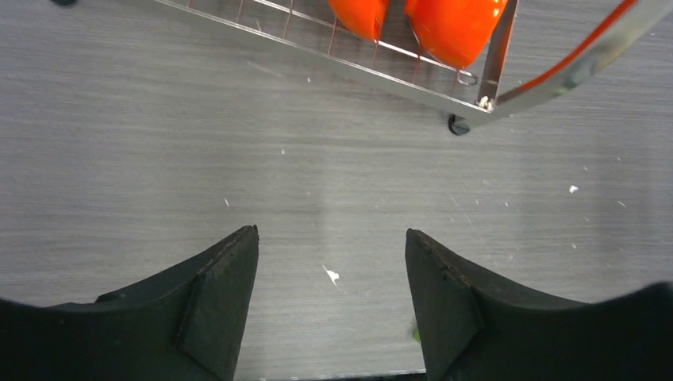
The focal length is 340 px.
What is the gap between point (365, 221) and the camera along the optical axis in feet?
1.102

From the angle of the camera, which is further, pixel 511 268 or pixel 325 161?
pixel 511 268

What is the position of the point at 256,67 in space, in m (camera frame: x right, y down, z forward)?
(-0.074, -0.116, 0.317)

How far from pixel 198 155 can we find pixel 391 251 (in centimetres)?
20.5

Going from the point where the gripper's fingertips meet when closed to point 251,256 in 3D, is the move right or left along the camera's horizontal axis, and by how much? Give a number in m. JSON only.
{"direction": "left", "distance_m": 0.031}

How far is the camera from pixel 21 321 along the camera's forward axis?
0.040m

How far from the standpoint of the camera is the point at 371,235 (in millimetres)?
337

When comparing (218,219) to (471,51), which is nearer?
(471,51)

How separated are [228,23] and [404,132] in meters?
0.185

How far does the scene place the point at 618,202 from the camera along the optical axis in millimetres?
381

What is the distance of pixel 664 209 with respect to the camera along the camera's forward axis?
391 mm

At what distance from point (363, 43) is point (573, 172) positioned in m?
0.266

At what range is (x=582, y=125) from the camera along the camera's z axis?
0.372 metres

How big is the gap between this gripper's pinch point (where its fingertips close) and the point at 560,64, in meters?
0.182

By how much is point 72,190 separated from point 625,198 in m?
0.563

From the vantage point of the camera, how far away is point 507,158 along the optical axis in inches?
14.11

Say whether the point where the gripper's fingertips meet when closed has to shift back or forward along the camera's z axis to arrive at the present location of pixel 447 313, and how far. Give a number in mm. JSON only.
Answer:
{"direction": "back", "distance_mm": 59}

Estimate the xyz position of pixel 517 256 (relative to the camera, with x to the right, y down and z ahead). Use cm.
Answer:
(19.3, 6.8, 36.2)

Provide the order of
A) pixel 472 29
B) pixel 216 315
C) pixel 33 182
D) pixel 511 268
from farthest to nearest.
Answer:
pixel 511 268, pixel 33 182, pixel 472 29, pixel 216 315

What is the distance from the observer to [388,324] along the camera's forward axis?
0.341 m

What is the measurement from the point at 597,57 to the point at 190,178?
31.0 cm

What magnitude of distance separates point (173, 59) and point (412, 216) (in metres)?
0.267

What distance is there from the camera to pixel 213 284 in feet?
0.301

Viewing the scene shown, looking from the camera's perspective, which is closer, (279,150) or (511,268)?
(279,150)

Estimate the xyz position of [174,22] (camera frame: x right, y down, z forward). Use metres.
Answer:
(-0.146, -0.153, 0.305)

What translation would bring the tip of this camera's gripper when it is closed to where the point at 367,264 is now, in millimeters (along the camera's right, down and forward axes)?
(33, 53, 187)

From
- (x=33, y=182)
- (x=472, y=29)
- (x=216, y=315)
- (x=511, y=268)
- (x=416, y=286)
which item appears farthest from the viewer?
(x=511, y=268)
